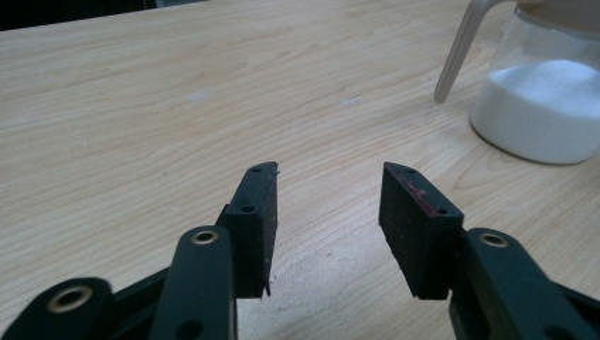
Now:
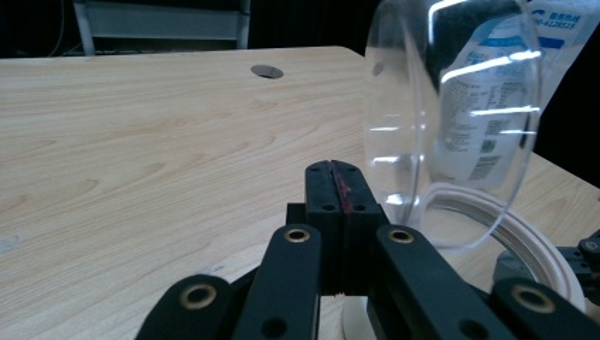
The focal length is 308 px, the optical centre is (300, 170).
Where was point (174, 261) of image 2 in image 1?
[322, 98]
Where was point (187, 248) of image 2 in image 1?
[329, 91]
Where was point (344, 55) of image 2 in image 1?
out of view
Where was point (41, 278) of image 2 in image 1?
[235, 107]
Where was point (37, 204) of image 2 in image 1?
[212, 76]
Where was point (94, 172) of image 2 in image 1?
[241, 59]
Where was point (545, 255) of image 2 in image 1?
out of view
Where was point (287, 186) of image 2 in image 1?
[396, 57]
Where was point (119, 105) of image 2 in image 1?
[240, 24]
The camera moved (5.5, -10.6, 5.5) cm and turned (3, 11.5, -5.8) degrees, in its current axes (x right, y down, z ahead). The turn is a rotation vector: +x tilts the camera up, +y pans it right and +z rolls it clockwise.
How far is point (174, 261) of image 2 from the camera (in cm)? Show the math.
Match in image 1: (322, 98)
Lens distortion: small
Corrected for the turn = (322, 98) rotated by (-3, -11.5, 5.8) degrees = (266, 114)
Shift in y = 114 - 261 = -147 px
Pixels from centre = 114 - 170 = -56 px
Depth = (focal length × move down - pixels from centre × move ahead) / shift = (308 × (-10.6) - (-56) × 5.5) / (-147) = (-3264.8 - (-308)) / (-147) = -2956.8 / (-147) = 20.1 cm
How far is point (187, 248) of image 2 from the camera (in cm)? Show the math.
Match in image 1: (329, 91)
Lens distortion: small
Corrected for the turn = (329, 91) rotated by (-3, -11.5, 5.8) degrees = (274, 108)
Shift in y = 108 - 248 = -140 px
Pixels from centre = 108 - 170 = -62 px
Depth = (focal length × move down - pixels from centre × move ahead) / shift = (308 × (-10.6) - (-62) × 5.5) / (-140) = (-3264.8 - (-341)) / (-140) = -2923.8 / (-140) = 20.9 cm
